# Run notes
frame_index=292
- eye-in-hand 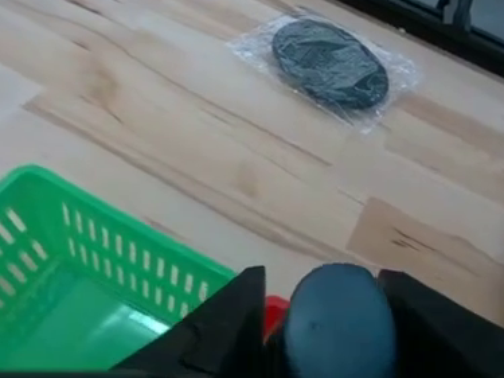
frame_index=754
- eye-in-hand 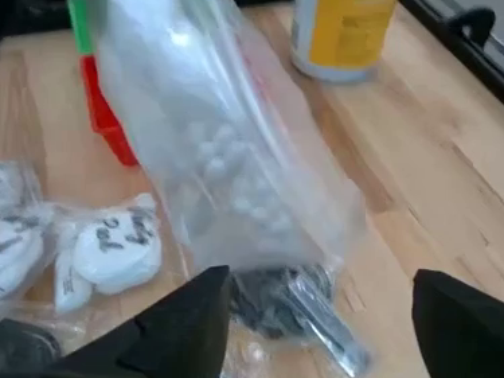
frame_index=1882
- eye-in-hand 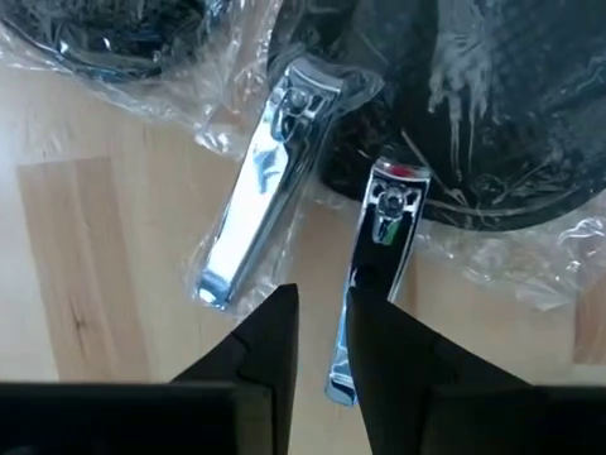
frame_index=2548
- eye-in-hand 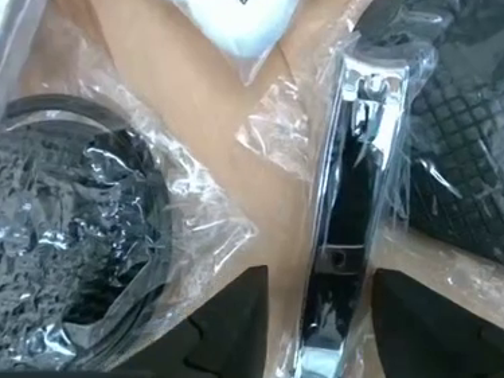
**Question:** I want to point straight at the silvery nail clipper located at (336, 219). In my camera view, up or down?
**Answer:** up

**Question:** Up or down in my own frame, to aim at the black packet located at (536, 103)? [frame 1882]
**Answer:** up

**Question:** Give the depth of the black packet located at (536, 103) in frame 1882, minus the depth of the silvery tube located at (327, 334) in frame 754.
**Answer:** -21.2 cm

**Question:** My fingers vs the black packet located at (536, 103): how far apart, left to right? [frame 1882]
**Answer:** 5.1 cm right

